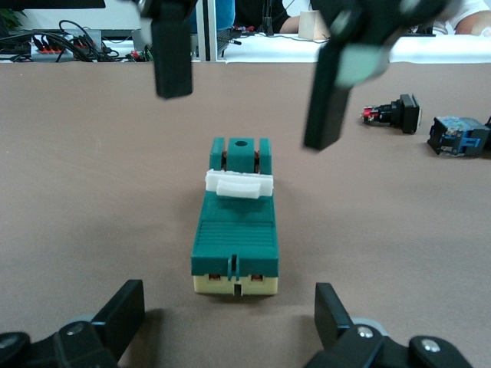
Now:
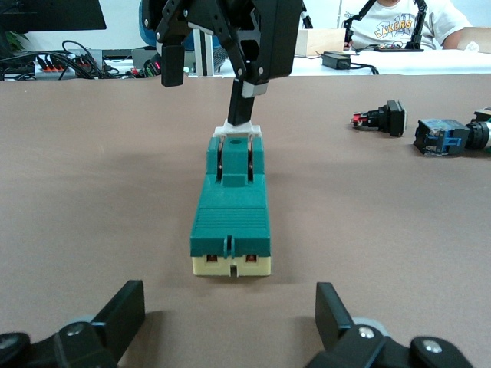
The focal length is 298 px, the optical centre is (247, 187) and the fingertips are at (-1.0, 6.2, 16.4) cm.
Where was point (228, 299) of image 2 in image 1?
[231, 321]
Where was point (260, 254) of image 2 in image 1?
[267, 274]
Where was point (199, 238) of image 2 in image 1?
[201, 257]
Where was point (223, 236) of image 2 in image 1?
[227, 255]
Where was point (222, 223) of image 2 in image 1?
[226, 239]
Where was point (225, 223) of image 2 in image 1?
[230, 239]
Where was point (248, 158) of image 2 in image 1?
[254, 162]
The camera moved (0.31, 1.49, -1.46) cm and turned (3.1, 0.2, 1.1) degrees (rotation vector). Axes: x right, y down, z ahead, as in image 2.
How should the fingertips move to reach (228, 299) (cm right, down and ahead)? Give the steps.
Match in image 1: (231, 321)
Lens distortion: small
Corrected for the turn = (231, 321) rotated by (-3.1, -0.2, -1.1) degrees = (232, 341)
Parallax in y = 341 − 299 = 42 px
Pixels from centre = 341 − 187 = 154 px
Depth = (focal length × move down − pixels from centre × move ahead) / parallax = (298 × 1.49 − 154 × (-1.46)) / 42 = (444.02 − (-224.84)) / 42 = 668.86 / 42 = 15.9 cm
Right of the camera = (x − centre x) × depth / focal length = (228 − 247) × 15.9 / 298 = -1.0 cm
Down from the camera = (y − centre y) × depth / focal length = (299 − 187) × 15.9 / 298 = 6.0 cm
Offset = (right, down, depth) − fingertips = (-1.0, 6.0, 15.9) − (-1.0, 6.2, 16.4) = (0.0, -0.2, -0.5) cm
If I closed now, would that point be between the fingertips? yes
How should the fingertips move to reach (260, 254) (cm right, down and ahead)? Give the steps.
Match in image 1: (267, 274)
Lens distortion: small
Corrected for the turn = (267, 274) rotated by (-3.1, -0.2, -1.1) degrees = (268, 291)
Parallax in y = 291 − 254 = 37 px
Pixels from centre = 291 − 187 = 104 px
Depth = (focal length × move down − pixels from centre × move ahead) / parallax = (298 × 1.49 − 104 × (-1.46)) / 37 = (444.02 − (-151.84)) / 37 = 595.86 / 37 = 16.1 cm
Right of the camera = (x − centre x) × depth / focal length = (260 − 247) × 16.1 / 298 = 0.7 cm
Down from the camera = (y − centre y) × depth / focal length = (254 − 187) × 16.1 / 298 = 3.6 cm
Offset = (right, down, depth) − fingertips = (0.7, 3.6, 16.1) − (-1.0, 6.2, 16.4) = (1.7, -2.6, -0.3) cm
If I closed now, would that point be between the fingertips? no
